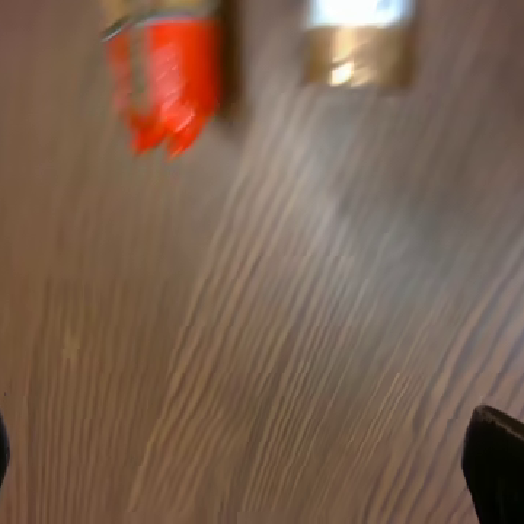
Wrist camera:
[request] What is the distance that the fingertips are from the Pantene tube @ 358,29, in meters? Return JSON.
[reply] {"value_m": 0.235}
